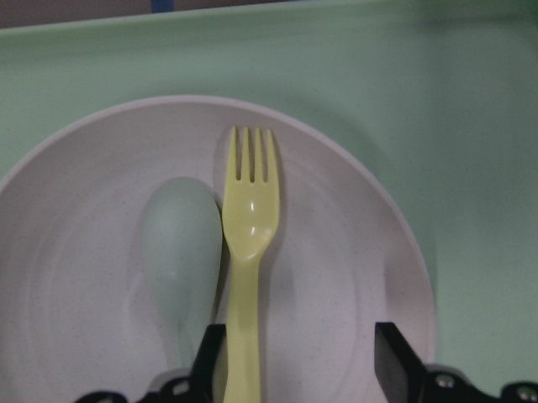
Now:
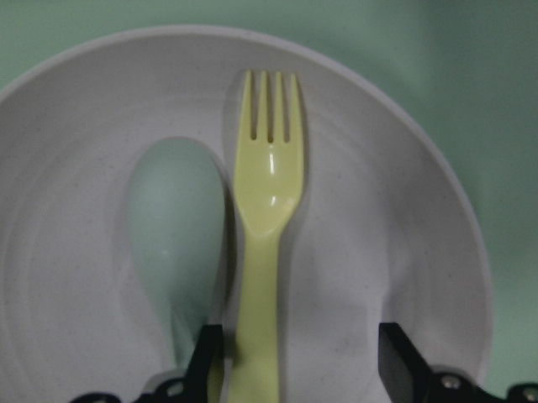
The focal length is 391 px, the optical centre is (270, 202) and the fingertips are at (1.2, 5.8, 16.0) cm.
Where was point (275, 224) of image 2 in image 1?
[256, 250]
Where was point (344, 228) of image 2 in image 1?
[315, 252]
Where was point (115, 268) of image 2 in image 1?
[125, 287]
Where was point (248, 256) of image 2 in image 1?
[234, 276]
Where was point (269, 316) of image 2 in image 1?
[252, 328]
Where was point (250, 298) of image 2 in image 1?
[236, 312]
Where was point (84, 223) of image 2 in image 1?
[100, 249]
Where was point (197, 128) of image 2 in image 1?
[194, 170]
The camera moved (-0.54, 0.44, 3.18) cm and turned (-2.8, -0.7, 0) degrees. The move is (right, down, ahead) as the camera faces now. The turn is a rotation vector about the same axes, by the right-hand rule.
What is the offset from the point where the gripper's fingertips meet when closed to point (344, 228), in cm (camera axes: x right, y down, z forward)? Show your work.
Same point in image 1: (315, 252)
Lens distortion: small
Without the rotation = (315, 252) rotated by (2.8, 0.7, 0) degrees = (320, 233)
Shift in x = 320 - 344 = -24 px
Pixels from centre = 320 - 270 = 50 px
Depth = (focal length * move right - pixels from centre * move ahead) / shift = (391 * (-0.54) - 50 * 3.18) / (-24) = (-211.14 - 159) / (-24) = -370.14 / (-24) = 15.4 cm
Right of the camera = (x - centre x) * depth / focal length = (344 - 270) * 15.4 / 391 = 2.9 cm
Down from the camera = (y - centre y) * depth / focal length = (228 - 202) * 15.4 / 391 = 1.0 cm
Offset = (right, down, depth) - fingertips = (2.9, 1.0, 15.4) - (1.2, 5.8, 16.0) = (1.7, -4.8, -0.6) cm
Is that point where the fingertips would close? no
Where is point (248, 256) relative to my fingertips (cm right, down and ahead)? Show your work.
Same point in image 1: (234, 276)
Lens distortion: small
Without the rotation = (234, 276) rotated by (2.8, 0.7, 0) degrees = (239, 256)
Shift in x = 239 - 248 = -9 px, too small to triangulate
Depth by eye ~ 14.6 cm
Right of the camera = (x - centre x) * depth / focal length = (248 - 270) * 14.6 / 391 = -0.8 cm
Down from the camera = (y - centre y) * depth / focal length = (256 - 202) * 14.6 / 391 = 2.0 cm
Offset = (right, down, depth) - fingertips = (-0.8, 2.0, 14.6) - (1.2, 5.8, 16.0) = (-2.0, -3.8, -1.4) cm
Is that point where the fingertips would close? no
